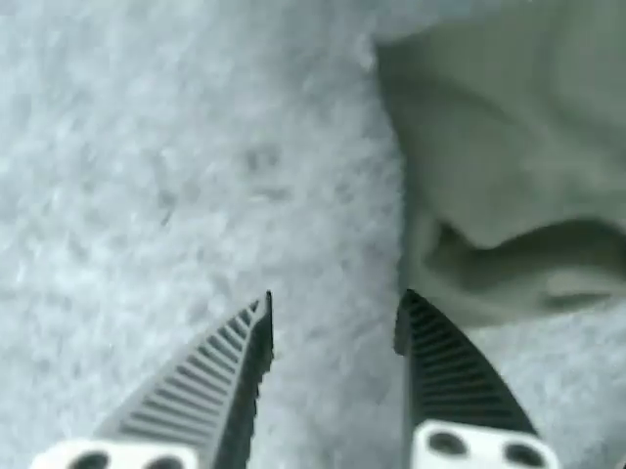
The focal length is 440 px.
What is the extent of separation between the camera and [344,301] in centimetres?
20.8

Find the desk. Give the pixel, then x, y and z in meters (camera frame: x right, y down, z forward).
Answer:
(148, 147), at (-0.060, -0.033, 0.172)

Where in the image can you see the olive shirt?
(509,147)

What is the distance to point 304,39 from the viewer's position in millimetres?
153

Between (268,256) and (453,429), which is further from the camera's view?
(268,256)

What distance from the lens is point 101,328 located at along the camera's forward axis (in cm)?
21.3

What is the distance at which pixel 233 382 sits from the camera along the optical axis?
0.092 meters

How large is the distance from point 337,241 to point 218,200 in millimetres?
54

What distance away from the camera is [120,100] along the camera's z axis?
16.4cm

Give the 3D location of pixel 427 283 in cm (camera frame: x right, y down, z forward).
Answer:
(5.3, 2.2, 19.0)

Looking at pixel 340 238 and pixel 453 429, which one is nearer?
pixel 453 429

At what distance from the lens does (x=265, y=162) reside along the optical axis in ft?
0.576

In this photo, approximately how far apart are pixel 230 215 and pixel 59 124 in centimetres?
7.2

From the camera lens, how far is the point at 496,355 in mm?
228

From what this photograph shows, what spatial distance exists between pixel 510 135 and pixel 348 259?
8.0cm

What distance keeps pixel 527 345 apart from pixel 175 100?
0.660 feet

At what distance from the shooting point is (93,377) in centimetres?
22.7

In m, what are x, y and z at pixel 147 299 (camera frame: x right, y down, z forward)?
(-0.072, 0.031, 0.205)

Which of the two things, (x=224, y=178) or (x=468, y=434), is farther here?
(x=224, y=178)
